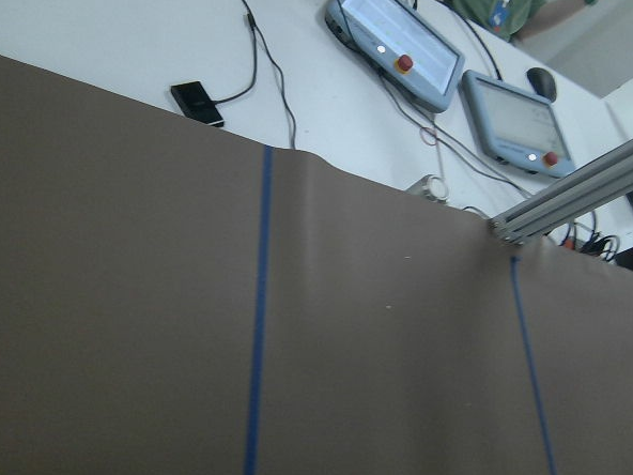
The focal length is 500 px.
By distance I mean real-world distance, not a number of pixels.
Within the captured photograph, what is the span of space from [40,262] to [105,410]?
0.126 metres

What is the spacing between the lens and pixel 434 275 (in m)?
0.608

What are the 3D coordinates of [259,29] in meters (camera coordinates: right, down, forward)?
(-0.082, -0.297, 0.706)

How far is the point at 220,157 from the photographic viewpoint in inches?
20.54

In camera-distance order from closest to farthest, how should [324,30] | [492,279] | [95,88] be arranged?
[95,88], [492,279], [324,30]

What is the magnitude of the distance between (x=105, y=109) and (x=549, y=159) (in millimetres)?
777

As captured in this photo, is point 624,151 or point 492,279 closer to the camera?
point 624,151

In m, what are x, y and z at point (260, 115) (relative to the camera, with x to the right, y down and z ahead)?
(-0.071, -0.154, 0.624)

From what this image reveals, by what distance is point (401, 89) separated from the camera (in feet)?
2.685

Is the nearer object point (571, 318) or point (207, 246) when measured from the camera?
point (207, 246)

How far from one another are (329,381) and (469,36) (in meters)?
0.835

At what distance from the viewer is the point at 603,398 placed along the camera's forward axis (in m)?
0.680

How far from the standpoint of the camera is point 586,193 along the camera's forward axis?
62.3 cm

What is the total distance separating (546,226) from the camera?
0.692 m

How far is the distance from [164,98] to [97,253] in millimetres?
218

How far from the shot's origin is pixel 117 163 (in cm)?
45.9

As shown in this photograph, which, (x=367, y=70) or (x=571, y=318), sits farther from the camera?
(x=367, y=70)

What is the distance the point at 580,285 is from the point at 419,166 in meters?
0.309

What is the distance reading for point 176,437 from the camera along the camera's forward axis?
1.267 ft

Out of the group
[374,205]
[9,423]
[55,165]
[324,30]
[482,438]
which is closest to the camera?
[9,423]

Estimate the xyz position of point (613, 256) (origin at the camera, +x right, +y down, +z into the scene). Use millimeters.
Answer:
(553, 35, 923)

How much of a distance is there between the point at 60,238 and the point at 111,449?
0.171 meters

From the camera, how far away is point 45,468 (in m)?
0.336
